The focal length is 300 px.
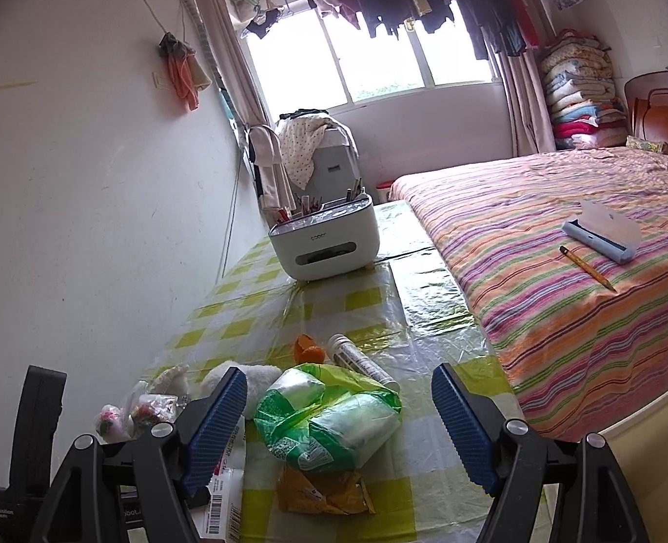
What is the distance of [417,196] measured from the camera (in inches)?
41.36

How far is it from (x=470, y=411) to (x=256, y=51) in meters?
3.138

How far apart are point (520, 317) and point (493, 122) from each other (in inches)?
110.15

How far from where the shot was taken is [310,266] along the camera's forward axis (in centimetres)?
55.2

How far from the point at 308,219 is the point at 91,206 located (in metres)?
0.606

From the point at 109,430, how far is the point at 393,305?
15.84 inches

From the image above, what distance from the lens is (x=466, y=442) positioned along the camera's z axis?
7.7cm

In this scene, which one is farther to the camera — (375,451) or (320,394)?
(320,394)

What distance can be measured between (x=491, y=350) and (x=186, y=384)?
0.384 m

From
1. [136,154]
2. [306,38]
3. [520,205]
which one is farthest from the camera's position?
[306,38]

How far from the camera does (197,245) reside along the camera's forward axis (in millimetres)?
1068

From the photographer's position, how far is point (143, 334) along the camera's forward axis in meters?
0.706

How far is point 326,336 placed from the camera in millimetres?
404

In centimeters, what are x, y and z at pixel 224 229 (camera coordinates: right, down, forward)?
(-49.4, -19.4, 128.9)

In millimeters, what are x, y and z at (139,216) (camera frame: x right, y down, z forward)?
(-603, -179, 783)

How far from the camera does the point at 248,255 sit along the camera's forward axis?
3.168 ft

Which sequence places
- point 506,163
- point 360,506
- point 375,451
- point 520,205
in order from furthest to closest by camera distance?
1. point 506,163
2. point 520,205
3. point 375,451
4. point 360,506

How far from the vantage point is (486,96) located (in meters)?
2.224

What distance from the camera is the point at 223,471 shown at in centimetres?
20.3

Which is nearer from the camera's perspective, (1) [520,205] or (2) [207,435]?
(2) [207,435]

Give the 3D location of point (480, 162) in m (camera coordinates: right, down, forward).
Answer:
(1.372, -1.056, 2.477)

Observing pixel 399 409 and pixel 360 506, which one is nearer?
pixel 360 506

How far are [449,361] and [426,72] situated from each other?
2.884 m
